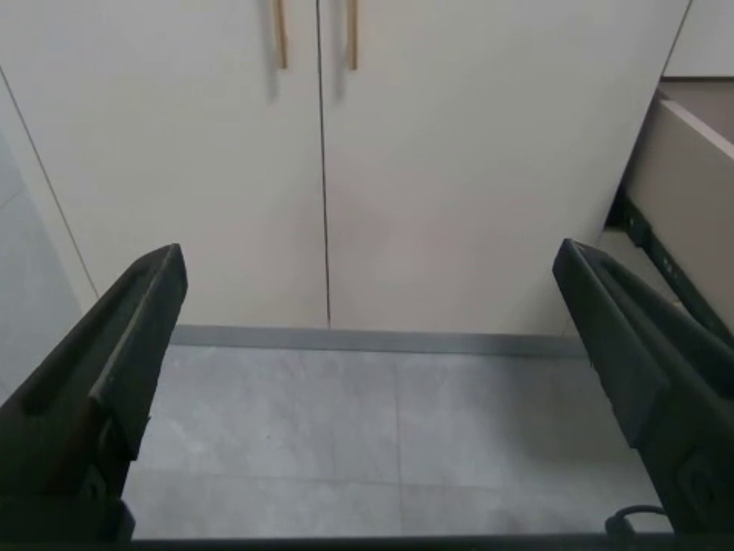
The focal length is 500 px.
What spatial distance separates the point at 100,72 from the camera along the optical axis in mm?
618

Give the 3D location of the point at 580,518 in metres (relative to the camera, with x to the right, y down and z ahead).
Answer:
(0.341, 0.389, 0.810)

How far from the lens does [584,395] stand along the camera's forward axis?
986 millimetres

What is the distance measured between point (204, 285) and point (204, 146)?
0.882ft

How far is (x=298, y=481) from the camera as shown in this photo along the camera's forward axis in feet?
2.747

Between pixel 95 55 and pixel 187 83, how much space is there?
0.115 m

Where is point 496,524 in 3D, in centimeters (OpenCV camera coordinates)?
(20.3, 39.3, 79.2)

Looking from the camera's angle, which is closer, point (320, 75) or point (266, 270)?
point (320, 75)

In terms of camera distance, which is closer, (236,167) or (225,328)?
(236,167)

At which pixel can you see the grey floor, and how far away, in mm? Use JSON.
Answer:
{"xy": [354, 414], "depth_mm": 945}

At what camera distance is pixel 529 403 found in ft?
3.192

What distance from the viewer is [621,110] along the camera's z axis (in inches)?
26.27

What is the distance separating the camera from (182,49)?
0.604m

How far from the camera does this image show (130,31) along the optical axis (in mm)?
587

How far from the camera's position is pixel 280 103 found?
652mm

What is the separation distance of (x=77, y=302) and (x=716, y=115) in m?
1.034

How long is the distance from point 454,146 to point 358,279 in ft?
0.926

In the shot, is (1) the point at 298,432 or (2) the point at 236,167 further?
(1) the point at 298,432
